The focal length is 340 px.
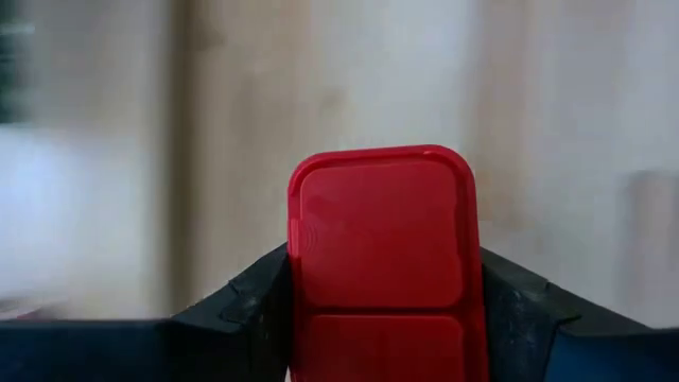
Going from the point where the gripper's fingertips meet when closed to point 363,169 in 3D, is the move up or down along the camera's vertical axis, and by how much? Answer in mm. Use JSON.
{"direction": "up", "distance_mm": 25}

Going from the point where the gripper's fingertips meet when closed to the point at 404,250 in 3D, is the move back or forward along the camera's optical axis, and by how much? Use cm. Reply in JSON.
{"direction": "back", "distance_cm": 3.0}

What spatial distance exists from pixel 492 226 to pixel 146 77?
0.700ft

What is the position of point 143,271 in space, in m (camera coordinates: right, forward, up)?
(-0.118, 0.203, -0.046)

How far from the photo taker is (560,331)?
0.06 metres

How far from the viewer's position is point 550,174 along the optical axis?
17.8cm

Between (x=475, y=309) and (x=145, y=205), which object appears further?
(x=145, y=205)

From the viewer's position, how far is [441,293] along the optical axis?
0.08 meters

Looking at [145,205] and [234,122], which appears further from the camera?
[234,122]

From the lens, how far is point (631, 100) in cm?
16.7

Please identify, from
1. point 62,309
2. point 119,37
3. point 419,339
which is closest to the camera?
point 419,339

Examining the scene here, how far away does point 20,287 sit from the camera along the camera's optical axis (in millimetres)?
231

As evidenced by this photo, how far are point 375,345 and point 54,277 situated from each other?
24.3 centimetres

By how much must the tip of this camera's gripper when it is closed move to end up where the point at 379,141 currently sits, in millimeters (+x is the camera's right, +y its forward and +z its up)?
(12, 94, 50)

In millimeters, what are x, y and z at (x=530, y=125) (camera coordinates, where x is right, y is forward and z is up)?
(100, 180, 36)

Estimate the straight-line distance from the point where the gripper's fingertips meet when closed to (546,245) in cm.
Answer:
12.1

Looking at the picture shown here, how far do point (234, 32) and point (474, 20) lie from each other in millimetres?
151

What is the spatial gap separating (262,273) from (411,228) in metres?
0.04

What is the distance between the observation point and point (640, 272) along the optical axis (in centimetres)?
16.8

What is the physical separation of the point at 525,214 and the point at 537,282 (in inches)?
4.87

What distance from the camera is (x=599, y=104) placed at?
0.17 metres

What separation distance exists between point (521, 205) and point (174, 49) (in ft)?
0.82

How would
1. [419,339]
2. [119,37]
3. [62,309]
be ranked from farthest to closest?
[62,309] > [119,37] > [419,339]

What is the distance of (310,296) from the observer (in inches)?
3.28

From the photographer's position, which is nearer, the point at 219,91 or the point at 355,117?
the point at 355,117

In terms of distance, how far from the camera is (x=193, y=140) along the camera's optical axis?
9.49 inches

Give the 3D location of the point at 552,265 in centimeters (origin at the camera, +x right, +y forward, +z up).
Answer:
(11.1, 17.9, -3.8)
